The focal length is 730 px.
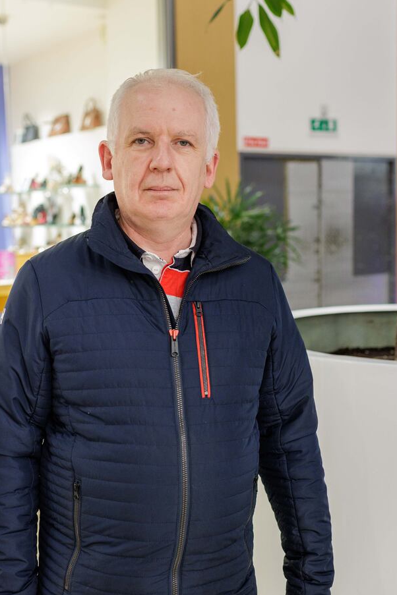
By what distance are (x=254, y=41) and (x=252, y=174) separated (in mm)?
1239

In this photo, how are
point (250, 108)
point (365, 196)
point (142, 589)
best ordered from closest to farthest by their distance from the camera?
point (142, 589) < point (250, 108) < point (365, 196)

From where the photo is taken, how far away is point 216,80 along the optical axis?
6.55m

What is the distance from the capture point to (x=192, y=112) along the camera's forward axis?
1316mm

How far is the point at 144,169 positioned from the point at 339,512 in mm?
956

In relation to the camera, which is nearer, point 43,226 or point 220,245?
point 220,245

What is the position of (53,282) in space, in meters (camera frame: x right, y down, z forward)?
(-0.26, -0.03, 1.27)

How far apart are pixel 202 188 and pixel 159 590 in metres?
0.74

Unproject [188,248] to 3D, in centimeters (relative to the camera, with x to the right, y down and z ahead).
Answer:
(-2, -9, 139)

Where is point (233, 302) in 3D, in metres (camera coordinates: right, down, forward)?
(0.07, 0.01, 1.36)

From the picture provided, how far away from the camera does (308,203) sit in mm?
7677

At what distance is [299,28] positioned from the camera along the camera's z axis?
23.6ft

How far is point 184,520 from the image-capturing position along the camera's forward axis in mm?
1249

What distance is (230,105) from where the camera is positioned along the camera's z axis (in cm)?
672

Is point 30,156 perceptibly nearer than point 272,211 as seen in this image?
Yes

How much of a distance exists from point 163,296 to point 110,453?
0.28 meters

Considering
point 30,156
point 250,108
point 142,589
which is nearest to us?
point 142,589

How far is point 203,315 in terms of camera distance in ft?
4.32

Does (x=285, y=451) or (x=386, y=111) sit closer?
(x=285, y=451)

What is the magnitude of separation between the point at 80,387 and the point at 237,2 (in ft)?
20.1

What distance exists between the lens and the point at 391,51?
26.6 feet

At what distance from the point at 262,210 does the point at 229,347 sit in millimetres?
4143

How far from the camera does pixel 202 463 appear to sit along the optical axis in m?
1.27
